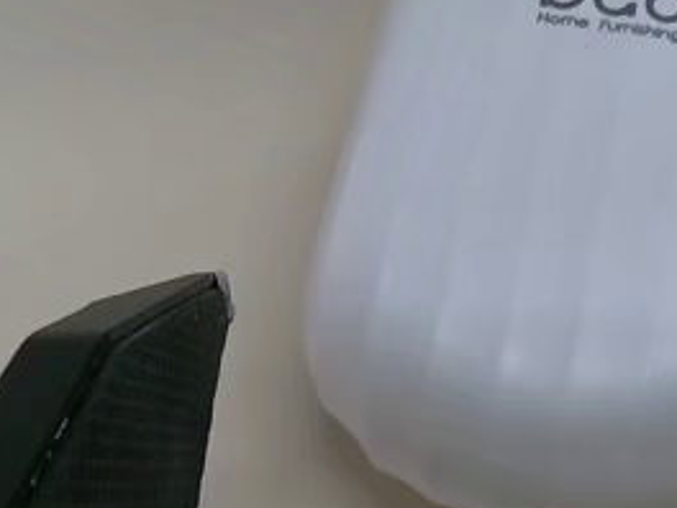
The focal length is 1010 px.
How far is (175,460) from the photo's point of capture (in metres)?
0.09

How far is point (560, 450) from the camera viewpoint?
10.1 centimetres

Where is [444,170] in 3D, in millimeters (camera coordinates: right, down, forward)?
(12, -10, 116)

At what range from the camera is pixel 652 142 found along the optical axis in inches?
4.48

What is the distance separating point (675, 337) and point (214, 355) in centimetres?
4.7

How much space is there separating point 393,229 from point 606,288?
25 mm

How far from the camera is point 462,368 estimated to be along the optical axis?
104 mm

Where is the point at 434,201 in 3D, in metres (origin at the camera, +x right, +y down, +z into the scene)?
(0.011, -0.006, 0.114)

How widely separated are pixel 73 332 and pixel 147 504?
1.5 centimetres

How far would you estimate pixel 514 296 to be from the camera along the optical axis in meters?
0.11

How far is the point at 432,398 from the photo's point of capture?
0.346 feet

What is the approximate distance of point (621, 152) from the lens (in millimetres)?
113

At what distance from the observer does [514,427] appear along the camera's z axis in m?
0.10

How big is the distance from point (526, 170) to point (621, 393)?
29 millimetres

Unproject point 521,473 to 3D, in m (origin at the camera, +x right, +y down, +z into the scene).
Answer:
(0.019, 0.023, 0.103)

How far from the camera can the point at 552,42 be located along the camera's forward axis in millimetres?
124
